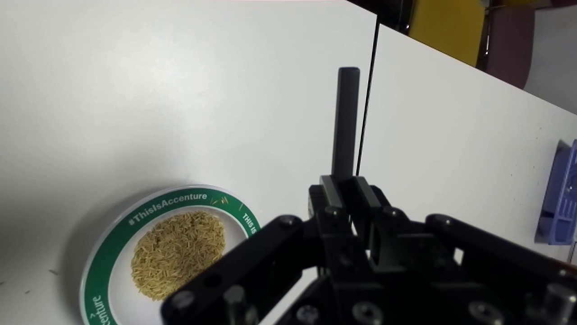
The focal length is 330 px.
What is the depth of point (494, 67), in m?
1.29
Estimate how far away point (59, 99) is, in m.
0.26
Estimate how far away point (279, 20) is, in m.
0.37
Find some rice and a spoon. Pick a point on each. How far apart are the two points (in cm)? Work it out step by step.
Rice: pixel (177, 253), depth ~ 32.1 cm
Spoon: pixel (345, 122), depth ~ 16.0 cm
Difference across the image ~ 17.5 cm
Depth difference = 32.1 - 16.0 = 16.1 cm
Distance = sqrt(difference across the image**2 + depth difference**2) = sqrt(17.5**2 + 16.1**2) = 23.8 cm
